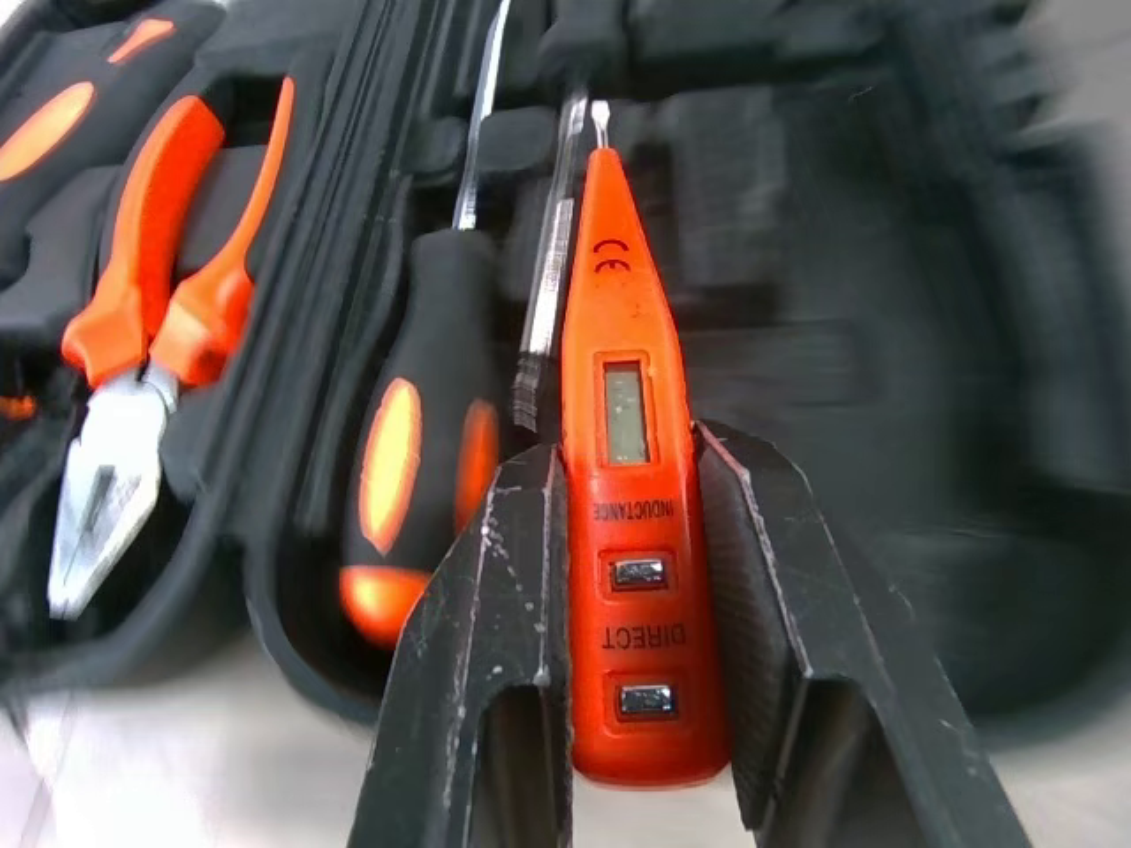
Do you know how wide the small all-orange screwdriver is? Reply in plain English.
I'd say 0.017 m.

